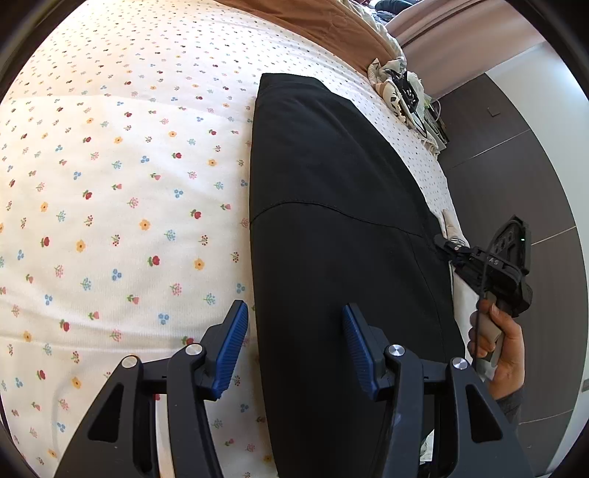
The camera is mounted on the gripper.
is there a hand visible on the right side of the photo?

yes, holding a device

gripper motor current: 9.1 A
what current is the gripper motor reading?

9.1 A

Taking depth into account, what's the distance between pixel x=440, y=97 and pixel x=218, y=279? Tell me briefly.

2050 mm

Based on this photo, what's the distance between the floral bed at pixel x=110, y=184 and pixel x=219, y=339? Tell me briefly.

approx 142 mm

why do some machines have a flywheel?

a flywheel stores rotational energy so the machine runs more smoothly.

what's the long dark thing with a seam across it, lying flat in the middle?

a piece of black clothing

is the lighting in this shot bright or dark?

bright

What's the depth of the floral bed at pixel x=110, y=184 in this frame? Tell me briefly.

124 mm, roughly.

